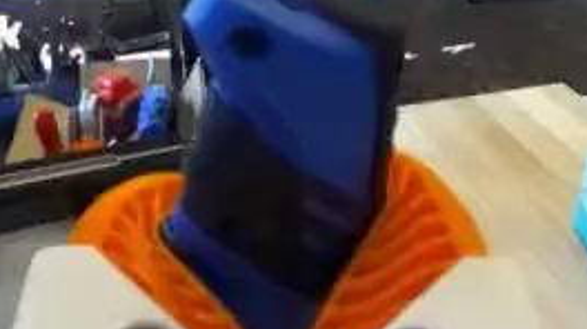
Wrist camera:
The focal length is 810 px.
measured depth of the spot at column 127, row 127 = 42.3 inches
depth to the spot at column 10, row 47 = 97.6 inches
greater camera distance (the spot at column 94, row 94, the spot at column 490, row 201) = The spot at column 94, row 94
